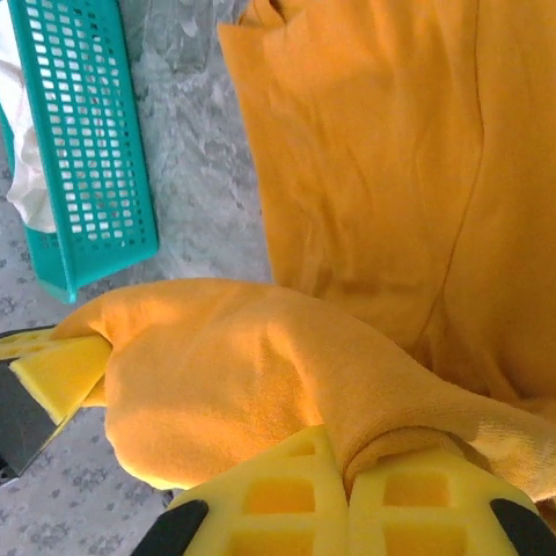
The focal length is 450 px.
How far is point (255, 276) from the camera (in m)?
0.373
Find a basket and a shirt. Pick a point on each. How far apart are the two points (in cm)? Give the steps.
Basket: pixel (81, 139), depth ≈ 45.0 cm
Shirt: pixel (456, 174), depth ≈ 19.8 cm
Gap in the image plane ≈ 32.6 cm
Depth gap = 45.0 − 19.8 = 25.2 cm
Straight-line distance = √(gap in the image plane² + depth gap²) = √(32.6² + 25.2²) = 41.2 cm
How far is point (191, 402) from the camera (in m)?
0.154
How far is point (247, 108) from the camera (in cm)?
30.4
